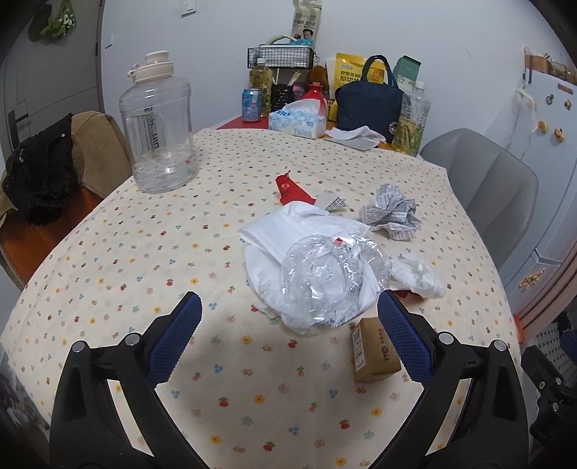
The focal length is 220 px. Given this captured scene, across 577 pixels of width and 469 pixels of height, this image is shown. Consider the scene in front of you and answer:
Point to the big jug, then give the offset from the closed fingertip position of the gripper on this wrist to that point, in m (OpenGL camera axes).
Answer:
(159, 126), offset (-0.187, 0.186, -0.126)

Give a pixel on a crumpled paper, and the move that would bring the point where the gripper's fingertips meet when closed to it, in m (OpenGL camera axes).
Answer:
(391, 211), offset (0.120, 0.057, -0.107)

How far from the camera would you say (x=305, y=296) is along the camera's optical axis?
0.513ft

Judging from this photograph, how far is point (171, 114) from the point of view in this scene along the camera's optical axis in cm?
25.7

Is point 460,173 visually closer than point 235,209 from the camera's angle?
No

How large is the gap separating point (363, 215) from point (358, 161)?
236 mm

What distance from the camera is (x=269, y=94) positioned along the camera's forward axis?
70.5 cm

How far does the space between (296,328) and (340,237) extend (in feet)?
0.278

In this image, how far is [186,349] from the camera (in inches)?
5.72

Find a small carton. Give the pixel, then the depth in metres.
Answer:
(375, 350), 0.128 metres

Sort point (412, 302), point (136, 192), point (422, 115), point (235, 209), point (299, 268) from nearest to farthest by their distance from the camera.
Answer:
point (299, 268), point (412, 302), point (235, 209), point (136, 192), point (422, 115)

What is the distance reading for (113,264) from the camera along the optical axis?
19.6cm

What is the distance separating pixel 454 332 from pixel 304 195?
26.3 centimetres

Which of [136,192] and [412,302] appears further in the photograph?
[136,192]

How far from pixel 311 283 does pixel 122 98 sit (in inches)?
13.92

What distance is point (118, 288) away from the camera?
0.175 m

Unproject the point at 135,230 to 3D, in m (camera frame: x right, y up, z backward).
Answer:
(-0.201, 0.000, -0.242)

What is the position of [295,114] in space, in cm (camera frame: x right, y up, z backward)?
(2.0, 30.0, -51.8)

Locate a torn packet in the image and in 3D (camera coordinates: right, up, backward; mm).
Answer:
(292, 189), at (6, 59, -316)

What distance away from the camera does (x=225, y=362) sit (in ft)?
0.469

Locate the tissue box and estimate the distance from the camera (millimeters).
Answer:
(298, 121), 512 millimeters

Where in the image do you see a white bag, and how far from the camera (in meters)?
(289, 231), 0.211 meters

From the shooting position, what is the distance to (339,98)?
1.987 feet
